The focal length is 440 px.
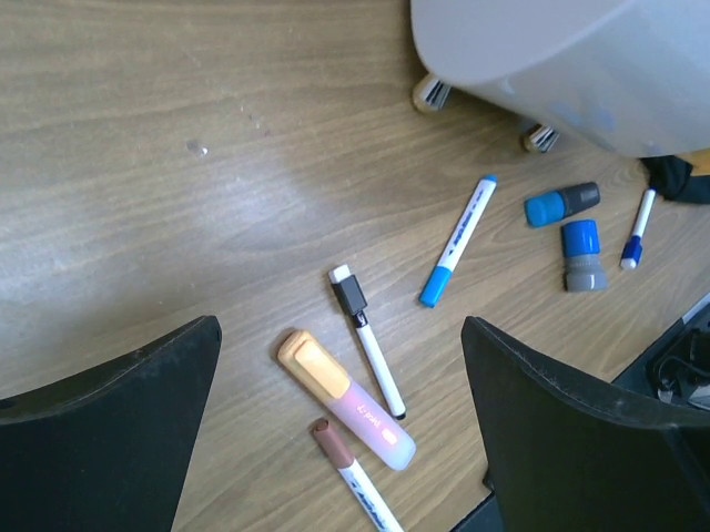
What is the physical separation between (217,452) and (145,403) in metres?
0.155

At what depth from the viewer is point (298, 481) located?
258mm

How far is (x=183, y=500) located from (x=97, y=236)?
5.60 inches

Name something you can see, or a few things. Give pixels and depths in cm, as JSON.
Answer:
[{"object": "highlighter", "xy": [346, 399], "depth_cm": 26.0}]

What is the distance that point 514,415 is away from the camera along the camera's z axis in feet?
0.335

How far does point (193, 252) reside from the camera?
235 mm

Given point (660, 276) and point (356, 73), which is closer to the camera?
point (356, 73)

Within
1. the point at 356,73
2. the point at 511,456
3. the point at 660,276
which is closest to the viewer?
the point at 511,456

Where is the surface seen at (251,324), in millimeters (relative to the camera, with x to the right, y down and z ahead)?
(-61, 30, 249)

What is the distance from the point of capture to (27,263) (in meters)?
0.196

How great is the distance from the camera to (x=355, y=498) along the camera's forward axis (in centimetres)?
27.7

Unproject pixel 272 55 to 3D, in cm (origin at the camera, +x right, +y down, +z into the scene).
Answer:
(-5.3, -13.2, 26.5)

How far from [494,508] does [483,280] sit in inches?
7.03

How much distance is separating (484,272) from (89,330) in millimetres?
273

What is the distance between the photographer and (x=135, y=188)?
0.222 meters

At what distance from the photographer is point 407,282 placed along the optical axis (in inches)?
12.17

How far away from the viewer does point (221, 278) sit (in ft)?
0.793

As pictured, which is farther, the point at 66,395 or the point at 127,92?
the point at 127,92
